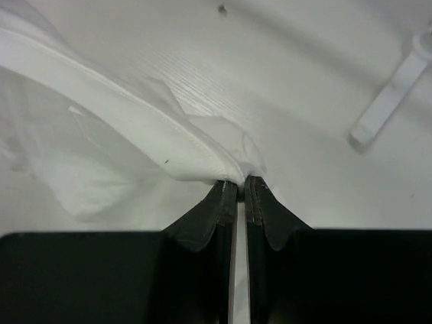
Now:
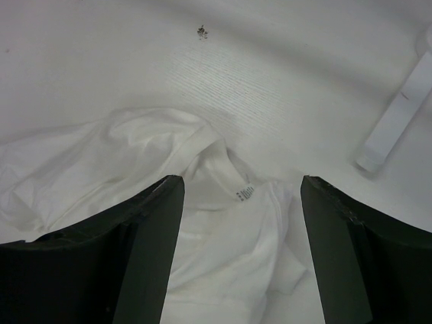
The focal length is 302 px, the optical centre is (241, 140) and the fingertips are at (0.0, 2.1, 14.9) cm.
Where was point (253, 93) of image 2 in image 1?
[265, 69]
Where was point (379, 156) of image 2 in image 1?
[370, 132]
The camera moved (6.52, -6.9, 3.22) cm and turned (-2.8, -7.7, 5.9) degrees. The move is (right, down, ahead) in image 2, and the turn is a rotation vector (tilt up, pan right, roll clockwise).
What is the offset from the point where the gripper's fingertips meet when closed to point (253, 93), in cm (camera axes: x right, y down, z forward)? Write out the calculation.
Same point in image 1: (265, 69)
Lens distortion: small
With the camera's turn undone = (265, 69) rotated by (2.8, 7.7, -5.9) degrees = (299, 47)
Parallax in x = 299 - 253 = 46 px
Pixels from centre = 299 - 241 = 58 px
Depth = (focal length · move right - pixels from centre · move ahead) / parallax = (302 · 6.52 - 58 · 3.22) / 46 = (1969.04 - 186.76) / 46 = 1782.28 / 46 = 38.7 cm
Right of the camera = (x - centre x) · depth / focal length = (253 - 241) · 38.7 / 302 = 1.5 cm
Down from the camera = (y - centre y) · depth / focal length = (93 - 140) · 38.7 / 302 = -6.0 cm
From the fingertips = (right, down, depth) - fingertips = (1.5, -6.0, 38.7) - (0.0, 2.1, 14.9) = (1.5, -8.1, 23.8) cm
Between the fingers? no
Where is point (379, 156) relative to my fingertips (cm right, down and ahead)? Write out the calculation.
Same point in image 1: (370, 132)
Lens distortion: small
With the camera's turn undone = (370, 132) rotated by (2.8, 7.7, -5.9) degrees = (419, 100)
Parallax in y = 100 - 156 = -56 px
Pixels from centre = 100 - 140 = -40 px
Depth = (focal length · move down - pixels from centre · move ahead) / parallax = (302 · (-6.9) - (-40) · 3.22) / (-56) = (-2083.8 - (-128.8)) / (-56) = -1955 / (-56) = 34.9 cm
Right of the camera ≈ 16.1 cm
Down from the camera ≈ 1.9 cm
From the fingertips = (right, down, depth) - fingertips = (16.1, 1.9, 34.9) - (0.0, 2.1, 14.9) = (16.1, -0.2, 20.0) cm
Between the fingers? no
